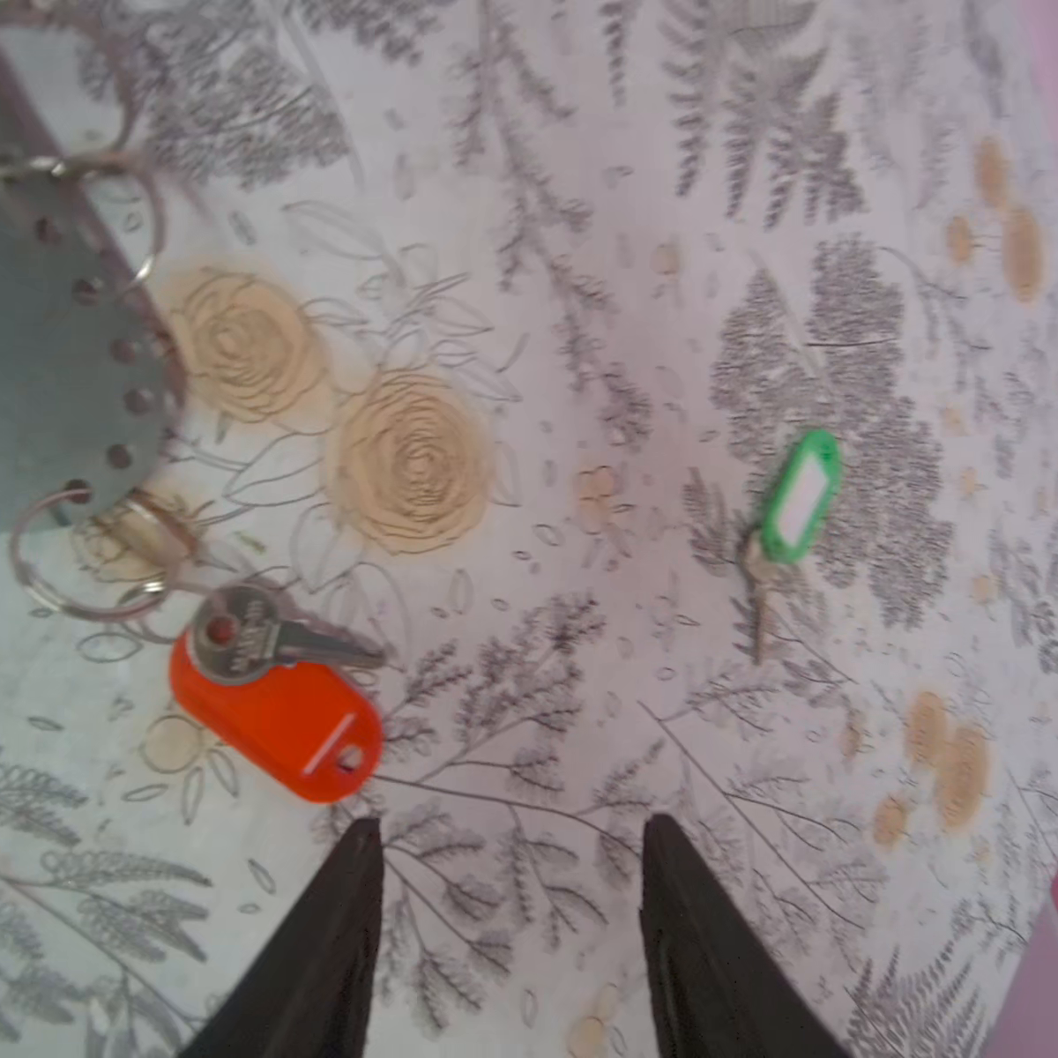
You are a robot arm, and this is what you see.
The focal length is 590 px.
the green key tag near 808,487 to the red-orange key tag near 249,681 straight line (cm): 17.6
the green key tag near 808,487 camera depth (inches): 7.8
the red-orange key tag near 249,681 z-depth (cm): 11.8
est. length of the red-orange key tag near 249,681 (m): 0.048
